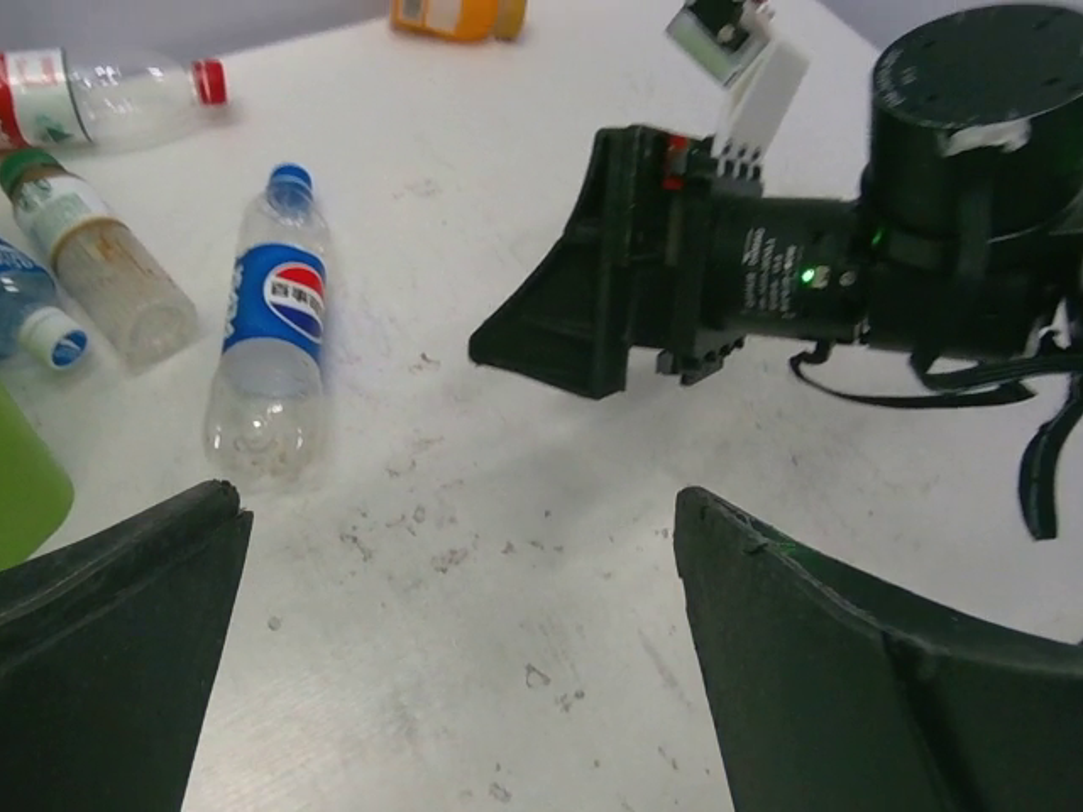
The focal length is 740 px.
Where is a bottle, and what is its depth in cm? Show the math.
Position in the image: (112, 278)
Endpoints: (59, 281), (126, 226)
Span in pixels = sqrt((126 - 59)**2 + (281 - 226)**2) = 87 px
Actual span ~ 5.2 cm
Depth = focal length * actual span / span in pixels = 740 * 5.2 / 87 = 44.2 cm
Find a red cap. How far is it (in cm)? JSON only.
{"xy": [207, 66], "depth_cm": 53.6}
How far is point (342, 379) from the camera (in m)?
0.47
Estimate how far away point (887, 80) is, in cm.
20.6
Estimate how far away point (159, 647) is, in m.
0.11
